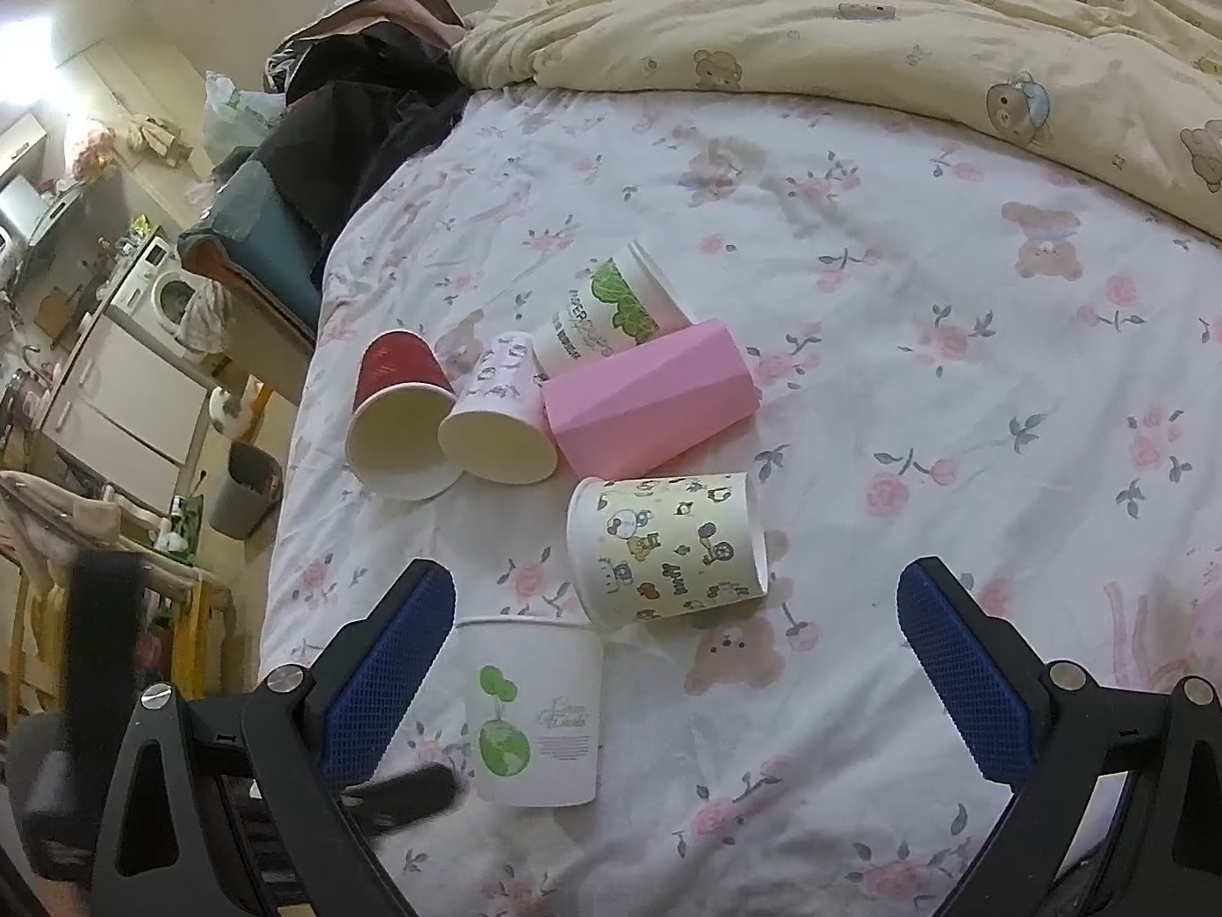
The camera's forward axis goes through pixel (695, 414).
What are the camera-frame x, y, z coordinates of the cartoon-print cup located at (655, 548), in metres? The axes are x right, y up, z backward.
[-0.008, -0.053, -0.203]
